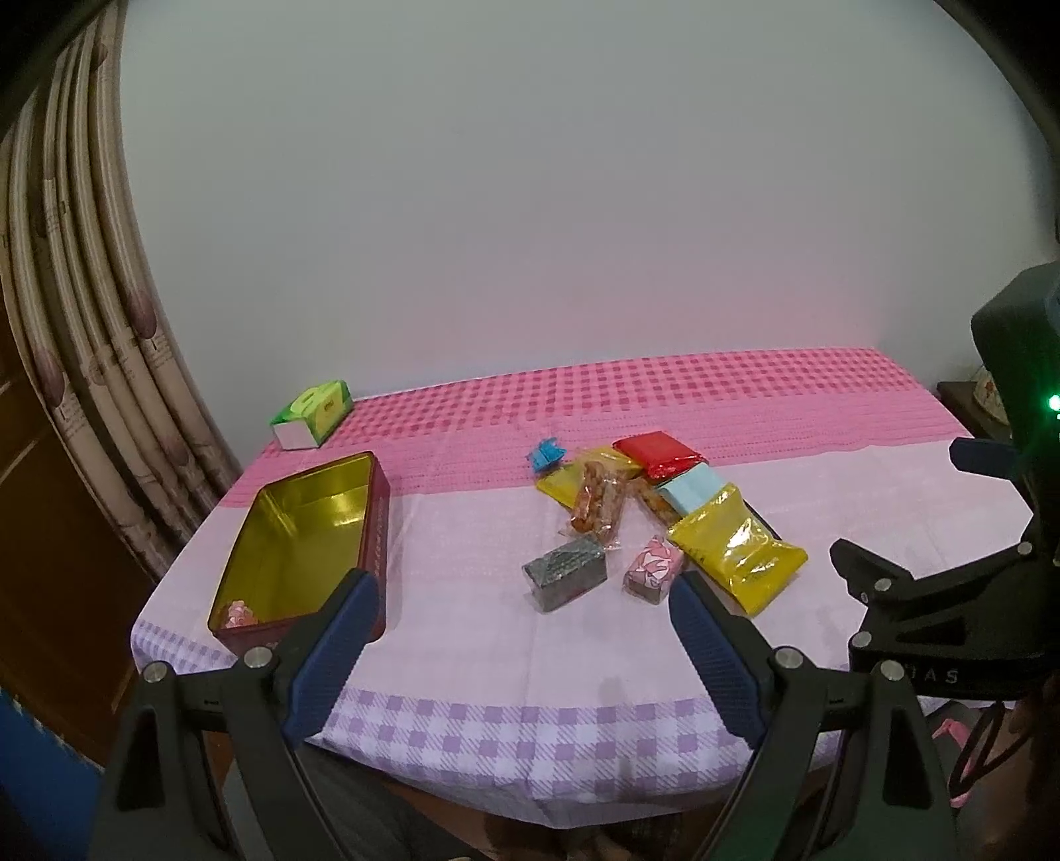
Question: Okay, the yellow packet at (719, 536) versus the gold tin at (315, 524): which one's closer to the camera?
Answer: The yellow packet sits closer.

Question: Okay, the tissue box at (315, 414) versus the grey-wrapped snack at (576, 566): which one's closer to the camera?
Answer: The grey-wrapped snack sits closer.

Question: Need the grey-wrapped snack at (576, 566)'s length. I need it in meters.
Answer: That's around 0.061 m.

